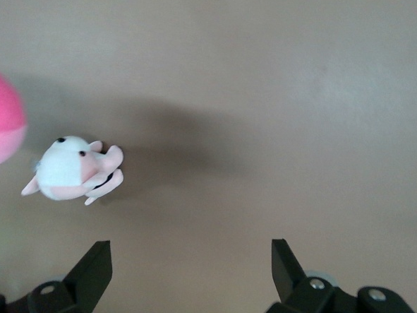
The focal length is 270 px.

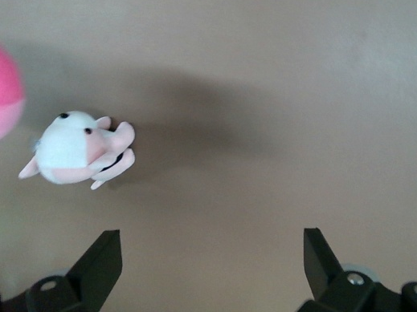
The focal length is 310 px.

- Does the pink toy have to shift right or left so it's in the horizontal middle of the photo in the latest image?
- Right.
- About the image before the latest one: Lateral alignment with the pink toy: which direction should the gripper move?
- Left.
